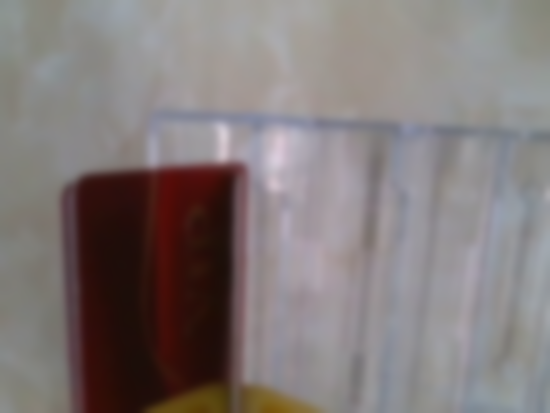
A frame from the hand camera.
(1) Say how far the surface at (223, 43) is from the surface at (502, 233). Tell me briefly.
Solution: Roughly 12.2 cm in a straight line.
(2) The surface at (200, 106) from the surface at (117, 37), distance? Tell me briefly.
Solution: Around 4.7 cm, point to point.
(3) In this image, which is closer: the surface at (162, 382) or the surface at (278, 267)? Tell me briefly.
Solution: It looks like the surface at (162, 382) is nearer.
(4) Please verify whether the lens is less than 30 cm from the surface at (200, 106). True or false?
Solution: true
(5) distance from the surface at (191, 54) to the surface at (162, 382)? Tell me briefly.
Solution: Roughly 13.9 cm.
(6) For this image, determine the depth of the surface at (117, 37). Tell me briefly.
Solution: It's roughly 20.2 cm from the lens.
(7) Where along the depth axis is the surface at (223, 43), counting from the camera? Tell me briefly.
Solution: Somewhere near 19.2 cm.
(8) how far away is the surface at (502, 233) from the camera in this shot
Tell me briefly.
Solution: Maybe 17.6 cm.
